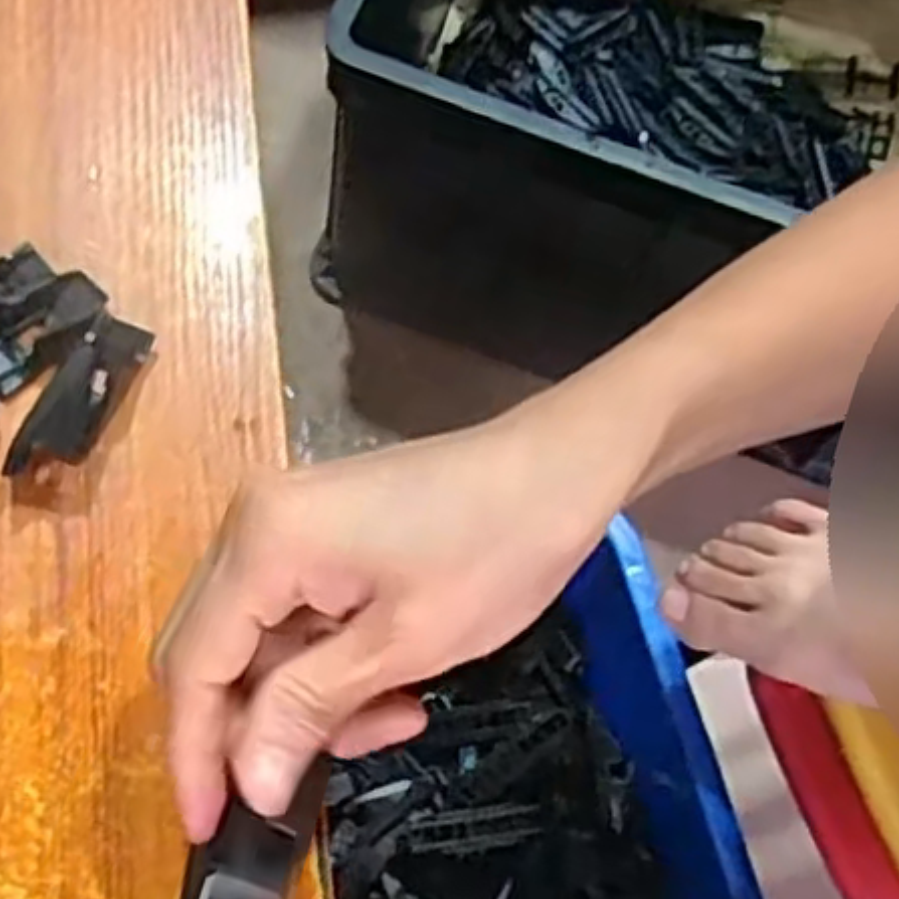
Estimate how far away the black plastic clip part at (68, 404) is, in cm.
33.5
